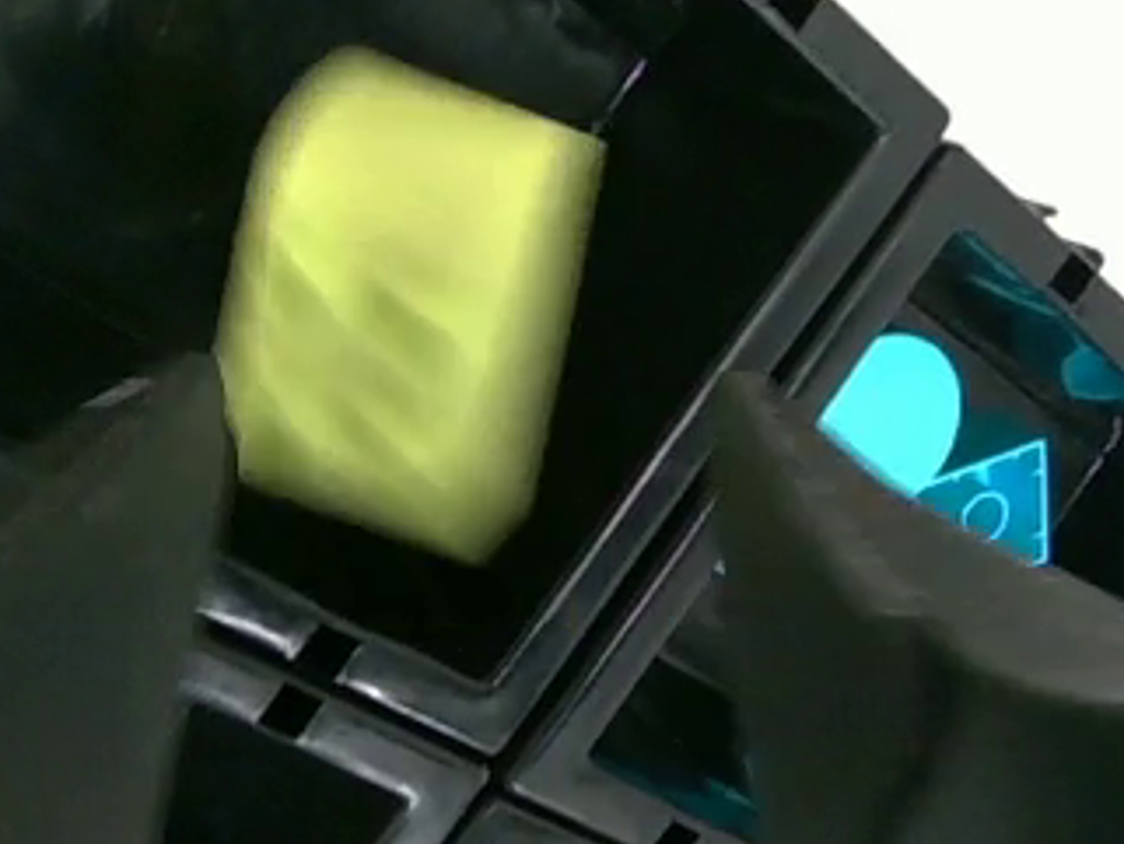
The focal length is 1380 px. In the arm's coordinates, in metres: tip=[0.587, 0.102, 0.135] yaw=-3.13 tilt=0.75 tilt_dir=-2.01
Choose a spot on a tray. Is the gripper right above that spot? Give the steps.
Tray: pixel (838, 106)
Spot straight below the gripper: (352, 299)
Offset right in the image ≈ 0.072 m
Offset up in the image ≈ 0.024 m
Image right, in the arm's axes = (cos(yaw), sin(yaw)) = (cos(-3.13), sin(-3.13)) = (-1.000, -0.012)
Image up, in the arm's axes = (-sin(yaw), cos(yaw)) = (0.012, -1.000)
Move = offset right × image right + offset up × image up = 0.072 × (-1.000, -0.012) + 0.024 × (0.012, -1.000) = (-0.072, -0.025) m
Target = tip + move = (0.587, 0.102) + (-0.072, -0.025) = (0.515, 0.077) m
Length of the move = √((-0.072)² + (-0.025)²) = 0.076 m
Lined up (within 0.02 m)? 0.076 ≥ 0.02, so no
